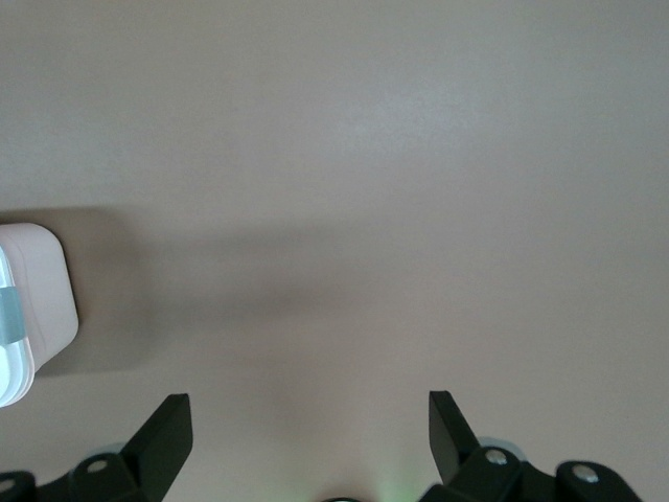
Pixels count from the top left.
Q: How far back from the lens is the spot at column 6, row 174?
[A] 453.0 cm
[B] 57.1 cm
[C] 227.1 cm
[D] 113.8 cm
A: B
Q: Distance, the spot at column 471, row 68 to the spot at column 609, row 32?
[A] 17.8 cm
[B] 36.9 cm
A: A
Q: Looking at this photo, what's the depth of the spot at column 142, row 281?
[A] 246.7 cm
[B] 96.4 cm
[C] 60.2 cm
[D] 154.2 cm
A: C
Q: i need the depth for the spot at column 491, row 120
[A] 118.1 cm
[B] 54.3 cm
A: B
Q: the camera and the spot at column 289, row 209 less than 100 cm apart?
[A] Yes
[B] No
A: A
Q: Estimate how far the spot at column 289, row 209 lies from the spot at column 238, row 35 in the physical scene.
[A] 15.4 cm
[B] 23.7 cm
A: B
Q: In this picture, how far from the camera is the spot at column 238, row 35?
[A] 52.6 cm
[B] 161.7 cm
[C] 92.3 cm
[D] 283.3 cm
A: A
